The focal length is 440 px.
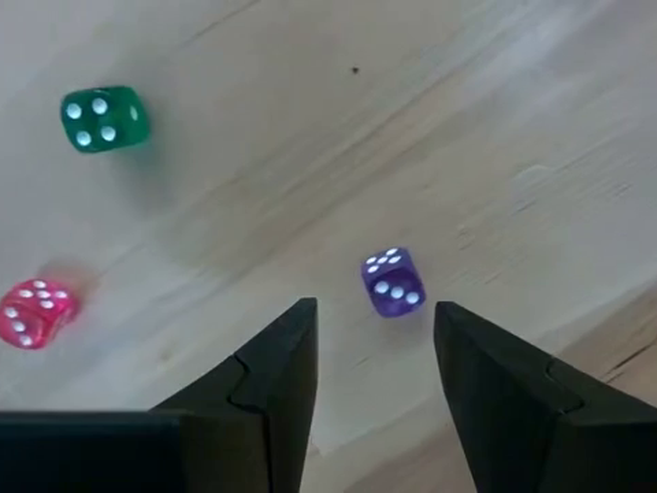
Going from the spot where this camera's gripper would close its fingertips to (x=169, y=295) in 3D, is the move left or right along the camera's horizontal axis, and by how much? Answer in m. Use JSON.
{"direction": "left", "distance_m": 0.057}

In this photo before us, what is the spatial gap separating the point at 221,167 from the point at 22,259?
63 mm

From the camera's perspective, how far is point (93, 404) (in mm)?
139

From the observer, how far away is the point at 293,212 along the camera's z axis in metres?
0.118

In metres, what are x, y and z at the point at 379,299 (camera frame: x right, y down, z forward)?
(0.013, 0.013, 0.113)

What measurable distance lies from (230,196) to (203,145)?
0.014 metres

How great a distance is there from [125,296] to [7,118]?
0.177ft

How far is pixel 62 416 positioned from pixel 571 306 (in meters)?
0.128

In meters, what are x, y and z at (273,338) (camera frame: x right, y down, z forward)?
(-0.011, 0.018, 0.085)

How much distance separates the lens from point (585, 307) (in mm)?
126

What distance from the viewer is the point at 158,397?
0.453 feet

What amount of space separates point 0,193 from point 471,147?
0.124m

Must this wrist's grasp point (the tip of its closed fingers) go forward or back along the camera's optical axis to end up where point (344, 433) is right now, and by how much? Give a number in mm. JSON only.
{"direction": "forward", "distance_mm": 32}

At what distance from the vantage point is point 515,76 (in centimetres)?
10.6

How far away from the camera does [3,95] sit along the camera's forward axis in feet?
0.361

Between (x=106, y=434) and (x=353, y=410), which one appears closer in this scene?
(x=106, y=434)

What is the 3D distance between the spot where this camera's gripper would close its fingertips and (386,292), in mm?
9

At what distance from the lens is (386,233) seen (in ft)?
0.393

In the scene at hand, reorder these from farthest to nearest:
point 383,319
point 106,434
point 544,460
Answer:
point 383,319
point 544,460
point 106,434

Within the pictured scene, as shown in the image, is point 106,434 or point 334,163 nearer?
point 106,434

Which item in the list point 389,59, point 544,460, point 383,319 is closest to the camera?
point 544,460

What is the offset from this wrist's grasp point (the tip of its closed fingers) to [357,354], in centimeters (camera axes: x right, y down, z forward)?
(-0.3, 1.2, 2.3)

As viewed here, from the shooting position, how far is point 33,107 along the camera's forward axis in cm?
11.1

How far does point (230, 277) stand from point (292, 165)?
0.036 m

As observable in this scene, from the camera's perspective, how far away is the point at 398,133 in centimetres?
11.1

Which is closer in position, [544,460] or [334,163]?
[544,460]

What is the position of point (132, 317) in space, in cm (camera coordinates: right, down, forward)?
(-5.7, 2.0, 12.9)
